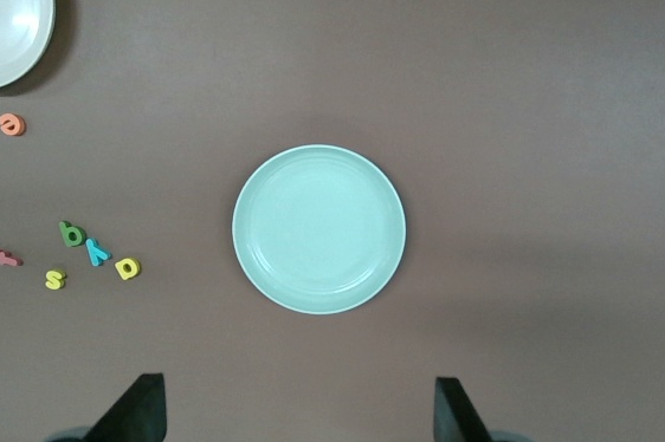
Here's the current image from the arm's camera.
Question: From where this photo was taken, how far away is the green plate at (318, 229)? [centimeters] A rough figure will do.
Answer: ~55cm.

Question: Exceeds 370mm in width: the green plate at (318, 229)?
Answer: No.

